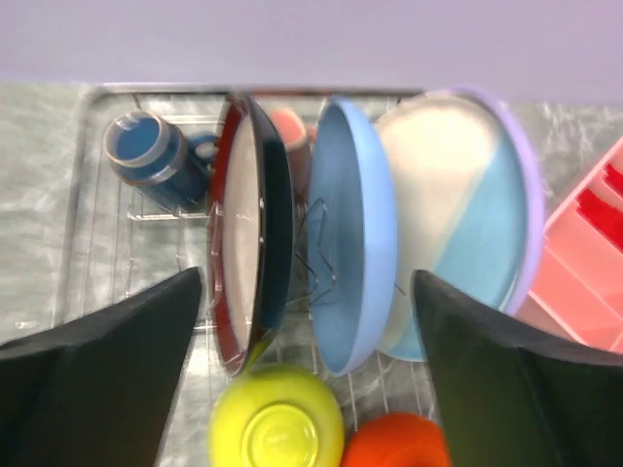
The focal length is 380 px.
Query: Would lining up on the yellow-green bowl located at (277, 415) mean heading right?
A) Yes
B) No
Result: B
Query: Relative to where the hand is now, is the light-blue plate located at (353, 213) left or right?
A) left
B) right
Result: B
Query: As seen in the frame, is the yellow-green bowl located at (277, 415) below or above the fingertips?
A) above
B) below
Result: B
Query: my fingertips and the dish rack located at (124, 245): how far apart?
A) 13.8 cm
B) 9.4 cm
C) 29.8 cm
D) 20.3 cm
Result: C
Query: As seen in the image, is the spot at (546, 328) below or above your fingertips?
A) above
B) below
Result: B
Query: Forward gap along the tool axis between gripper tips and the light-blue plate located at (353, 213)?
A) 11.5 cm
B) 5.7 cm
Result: A
